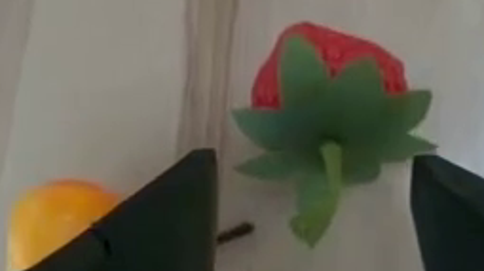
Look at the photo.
How long is the green leaf at x=302, y=67 please? No need to be exact.
1 cm
